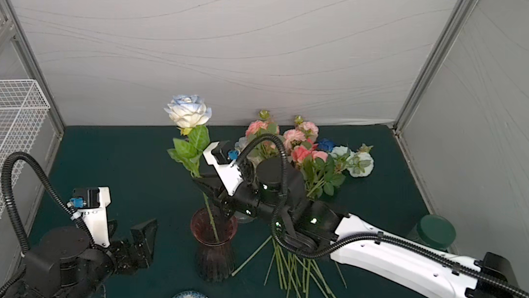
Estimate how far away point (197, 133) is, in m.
0.635
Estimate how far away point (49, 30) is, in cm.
99.7
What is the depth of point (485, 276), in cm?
42.8
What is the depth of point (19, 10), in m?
0.934
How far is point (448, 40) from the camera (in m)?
1.009
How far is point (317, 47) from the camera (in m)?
1.031
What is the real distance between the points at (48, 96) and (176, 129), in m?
0.727
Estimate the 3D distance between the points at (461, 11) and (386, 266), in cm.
81.4
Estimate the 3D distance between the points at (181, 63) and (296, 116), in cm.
42.2
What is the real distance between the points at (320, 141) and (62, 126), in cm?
88.5
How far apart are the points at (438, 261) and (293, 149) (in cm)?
65.1
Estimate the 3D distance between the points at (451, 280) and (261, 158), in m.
0.660
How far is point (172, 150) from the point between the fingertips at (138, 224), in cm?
14.8
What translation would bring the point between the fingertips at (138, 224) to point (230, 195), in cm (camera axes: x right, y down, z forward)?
16.6, -5.5, -1.7
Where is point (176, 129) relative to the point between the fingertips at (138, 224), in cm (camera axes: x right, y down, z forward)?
7.0, -17.0, -1.4
